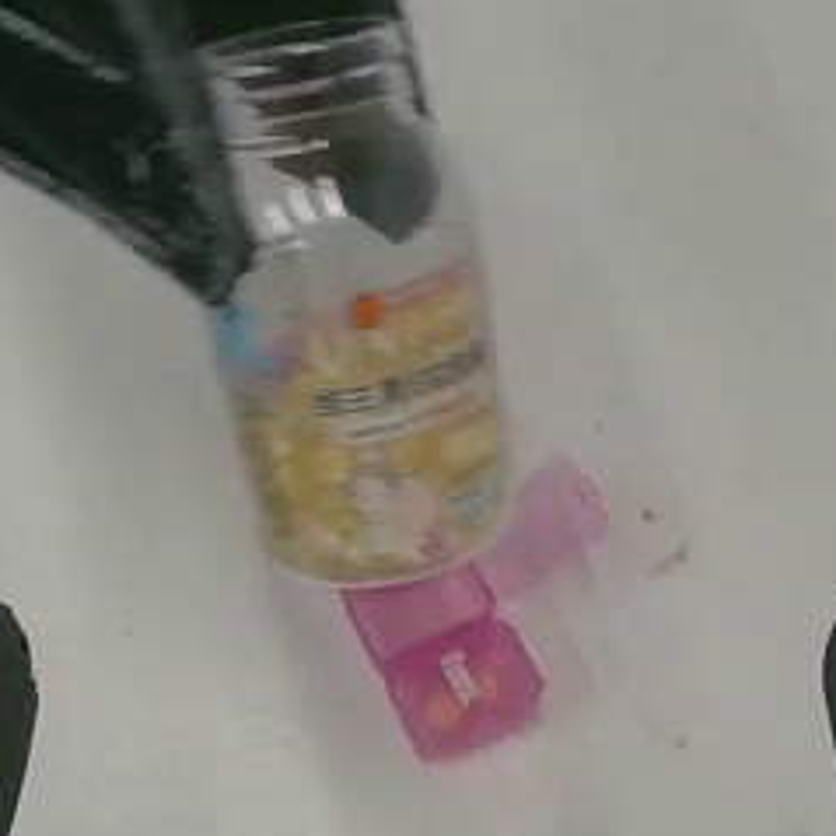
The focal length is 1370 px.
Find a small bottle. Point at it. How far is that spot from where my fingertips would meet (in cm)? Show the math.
Where the fingertips would meet: pixel (432, 640), depth: about 14.9 cm
Small bottle: pixel (351, 330), depth: about 22.0 cm
Forward = object depth - fingertip depth = 22.0 - 14.9 = 7.1 cm
Right of the fingertips: about -1.4 cm
Down from the fingertips: about -4.1 cm
Straight-line distance = sqrt(forward^2 + right^2 + down^2) = sqrt(7.1^2 + (-1.4)^2 + (-4.1)^2) = 8.3 cm
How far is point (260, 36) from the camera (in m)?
0.24
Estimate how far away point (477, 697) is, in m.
0.37
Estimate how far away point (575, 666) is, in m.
0.40
